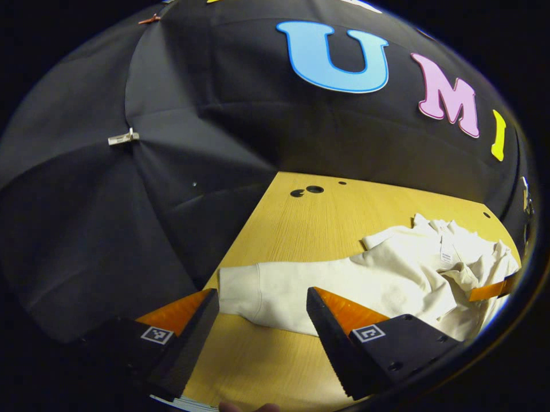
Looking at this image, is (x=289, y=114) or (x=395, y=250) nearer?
(x=395, y=250)

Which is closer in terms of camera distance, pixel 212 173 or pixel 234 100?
pixel 234 100

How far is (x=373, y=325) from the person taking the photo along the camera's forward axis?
0.07m

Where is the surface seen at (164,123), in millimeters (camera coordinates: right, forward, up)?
(-335, 441, 298)

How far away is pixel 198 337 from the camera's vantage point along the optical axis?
73mm

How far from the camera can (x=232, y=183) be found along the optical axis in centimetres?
64.4

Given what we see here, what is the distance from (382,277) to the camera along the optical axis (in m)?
0.23

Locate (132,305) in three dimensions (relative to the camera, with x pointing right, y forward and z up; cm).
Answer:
(-41.9, 34.5, -34.0)

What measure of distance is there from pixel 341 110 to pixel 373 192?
1.030ft

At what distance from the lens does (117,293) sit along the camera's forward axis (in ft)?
1.03

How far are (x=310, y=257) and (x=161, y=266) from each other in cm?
49.0

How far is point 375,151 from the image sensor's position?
0.53 meters

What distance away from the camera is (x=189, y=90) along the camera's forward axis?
0.43 metres

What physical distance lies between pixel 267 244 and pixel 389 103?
564 millimetres

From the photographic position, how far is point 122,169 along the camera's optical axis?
0.38m

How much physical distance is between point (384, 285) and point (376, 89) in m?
0.55

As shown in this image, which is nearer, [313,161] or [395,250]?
[395,250]
